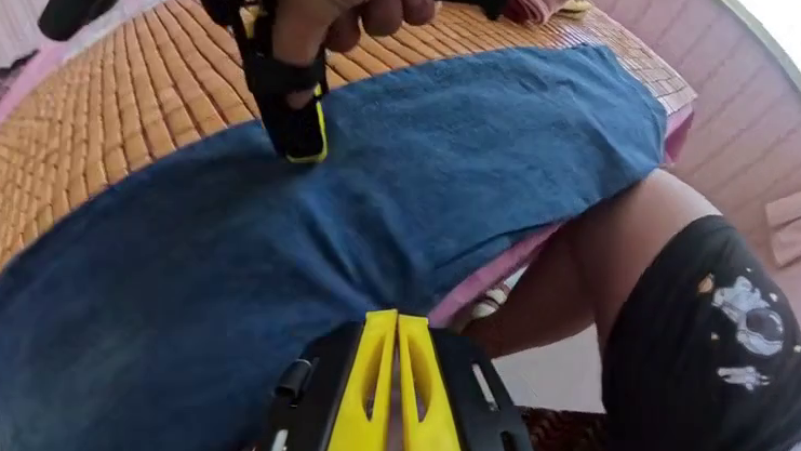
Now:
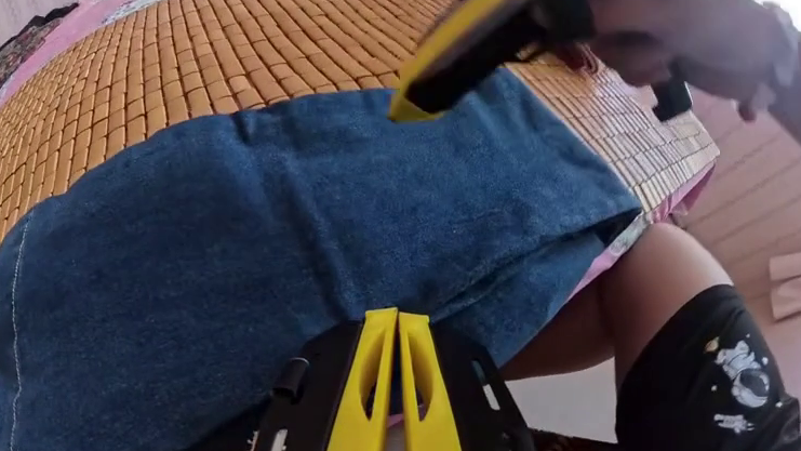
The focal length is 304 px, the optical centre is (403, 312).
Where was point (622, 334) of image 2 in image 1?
[601, 285]
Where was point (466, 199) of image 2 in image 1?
[375, 146]
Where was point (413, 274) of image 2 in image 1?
[309, 230]
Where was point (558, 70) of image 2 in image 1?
[504, 20]
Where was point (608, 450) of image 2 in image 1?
[596, 422]
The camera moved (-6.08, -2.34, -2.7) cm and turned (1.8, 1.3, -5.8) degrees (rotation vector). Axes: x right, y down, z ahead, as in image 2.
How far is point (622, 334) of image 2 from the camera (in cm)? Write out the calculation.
Same point in image 1: (601, 285)
Lens distortion: too large to triangulate
Estimated depth ≈ 31.2 cm
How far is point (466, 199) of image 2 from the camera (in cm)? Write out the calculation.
Same point in image 1: (375, 146)
Lens distortion: too large to triangulate
Estimated depth ≈ 22.3 cm
